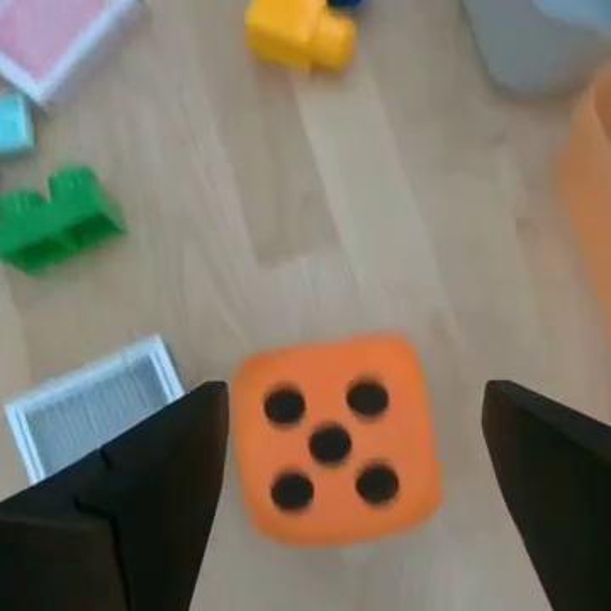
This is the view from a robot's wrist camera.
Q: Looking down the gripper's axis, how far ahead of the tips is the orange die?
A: Around 89 millimeters to go.
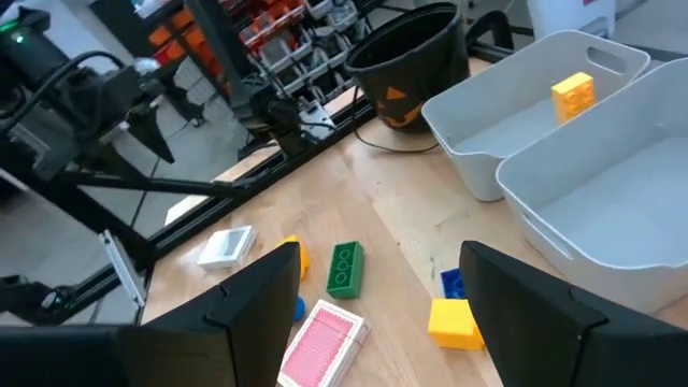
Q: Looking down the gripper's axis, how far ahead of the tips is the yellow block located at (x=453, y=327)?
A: Around 128 millimeters to go.
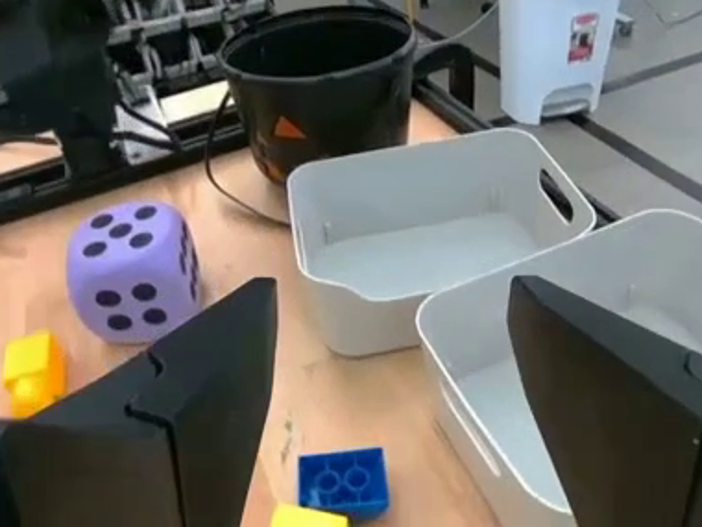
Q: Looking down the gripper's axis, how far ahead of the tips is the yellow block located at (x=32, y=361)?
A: Around 244 millimeters to go.
